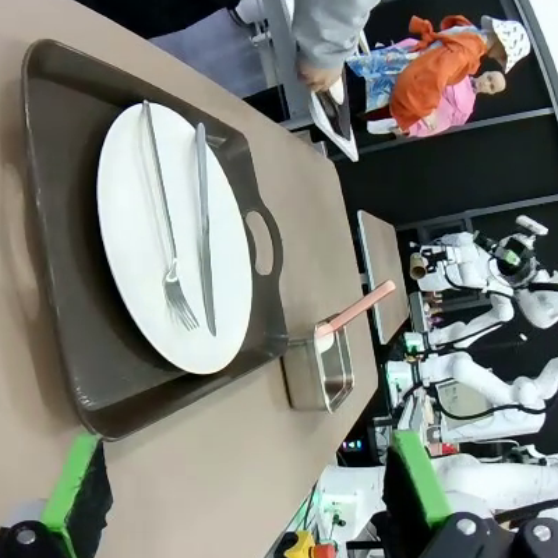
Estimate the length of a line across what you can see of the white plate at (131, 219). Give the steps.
Real size: about 25.3 cm
Opposite edges: (130, 107), (218, 370)
Apparent size = sqrt((218 - 130)^2 + (370 - 107)^2) = 277 px
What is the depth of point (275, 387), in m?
0.65
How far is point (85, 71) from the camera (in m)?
0.36
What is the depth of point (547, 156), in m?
3.63
